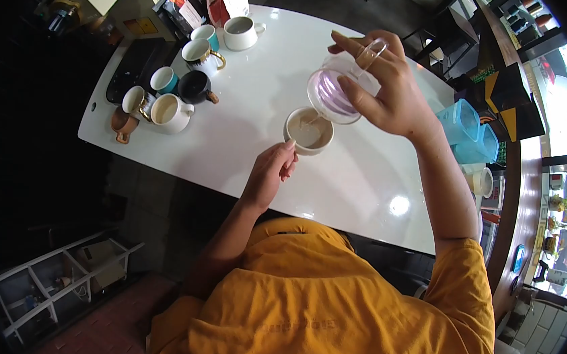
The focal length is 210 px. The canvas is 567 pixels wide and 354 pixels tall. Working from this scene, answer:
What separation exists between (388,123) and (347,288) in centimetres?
20.0

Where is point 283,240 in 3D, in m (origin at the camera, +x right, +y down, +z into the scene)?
(-0.001, 0.112, 0.353)

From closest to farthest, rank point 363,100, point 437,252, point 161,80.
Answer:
point 363,100
point 437,252
point 161,80

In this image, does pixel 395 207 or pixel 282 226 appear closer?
pixel 282 226

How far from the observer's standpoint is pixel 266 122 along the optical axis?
48.8cm

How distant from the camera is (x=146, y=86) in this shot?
426 millimetres

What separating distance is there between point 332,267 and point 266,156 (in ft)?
0.654

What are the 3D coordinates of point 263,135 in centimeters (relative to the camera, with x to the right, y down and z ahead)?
(-4.7, -10.0, 48.8)

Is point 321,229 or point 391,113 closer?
point 391,113

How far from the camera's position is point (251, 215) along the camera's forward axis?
1.017ft

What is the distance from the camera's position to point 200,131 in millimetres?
475

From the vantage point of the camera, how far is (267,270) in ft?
0.947

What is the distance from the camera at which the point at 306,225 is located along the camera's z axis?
432 mm

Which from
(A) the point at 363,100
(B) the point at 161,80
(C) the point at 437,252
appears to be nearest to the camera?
(A) the point at 363,100

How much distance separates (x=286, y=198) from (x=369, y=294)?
304 millimetres

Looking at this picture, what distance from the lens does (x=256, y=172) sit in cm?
30.5

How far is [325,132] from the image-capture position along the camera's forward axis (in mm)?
365

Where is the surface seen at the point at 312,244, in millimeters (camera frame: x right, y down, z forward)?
(50, 116, 341)

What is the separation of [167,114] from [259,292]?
47.3 centimetres

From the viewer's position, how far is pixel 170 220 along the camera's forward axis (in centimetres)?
140.0

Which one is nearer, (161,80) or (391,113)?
(391,113)

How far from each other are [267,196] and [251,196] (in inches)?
0.95

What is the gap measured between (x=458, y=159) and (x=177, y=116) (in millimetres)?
808
